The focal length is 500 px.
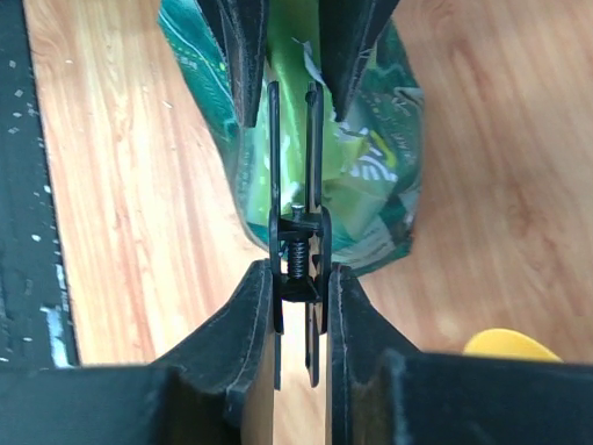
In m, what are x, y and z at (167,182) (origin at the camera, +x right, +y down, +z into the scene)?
(-0.107, -0.033, 0.415)

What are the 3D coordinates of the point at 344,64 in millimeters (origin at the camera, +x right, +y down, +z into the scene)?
(18, -58, 183)

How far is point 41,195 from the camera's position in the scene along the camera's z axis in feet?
1.456

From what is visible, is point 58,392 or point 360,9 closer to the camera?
point 58,392

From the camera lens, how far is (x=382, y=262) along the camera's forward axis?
0.345 m

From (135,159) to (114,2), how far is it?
0.152 metres

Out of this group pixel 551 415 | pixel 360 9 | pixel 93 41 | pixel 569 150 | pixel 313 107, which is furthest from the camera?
pixel 93 41

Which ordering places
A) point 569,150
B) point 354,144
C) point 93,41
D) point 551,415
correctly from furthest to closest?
point 93,41 → point 569,150 → point 354,144 → point 551,415

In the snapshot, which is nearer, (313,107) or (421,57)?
(313,107)

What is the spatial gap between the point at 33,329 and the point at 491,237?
1.247 ft

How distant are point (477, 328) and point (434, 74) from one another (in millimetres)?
185

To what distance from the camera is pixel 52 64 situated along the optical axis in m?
0.461

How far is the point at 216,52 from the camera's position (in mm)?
276

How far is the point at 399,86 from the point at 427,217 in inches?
4.12

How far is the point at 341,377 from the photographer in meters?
0.074

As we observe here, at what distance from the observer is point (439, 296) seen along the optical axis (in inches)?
13.72

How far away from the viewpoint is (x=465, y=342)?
13.38 inches

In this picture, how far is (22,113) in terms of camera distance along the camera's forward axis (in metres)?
0.460

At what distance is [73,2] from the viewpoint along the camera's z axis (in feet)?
1.522

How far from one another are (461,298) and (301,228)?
24.0 cm

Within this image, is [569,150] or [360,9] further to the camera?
[569,150]

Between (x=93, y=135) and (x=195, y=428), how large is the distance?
1.441 feet

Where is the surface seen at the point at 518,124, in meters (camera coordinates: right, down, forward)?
(0.157, -0.069, 0.349)
